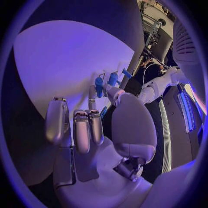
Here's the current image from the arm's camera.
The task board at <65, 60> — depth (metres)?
0.056 m
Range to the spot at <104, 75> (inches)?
4.9 in
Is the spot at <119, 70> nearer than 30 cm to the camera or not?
yes
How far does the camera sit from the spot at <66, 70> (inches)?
2.5 in
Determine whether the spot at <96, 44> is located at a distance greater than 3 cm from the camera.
yes
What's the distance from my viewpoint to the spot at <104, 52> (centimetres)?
10.1 cm
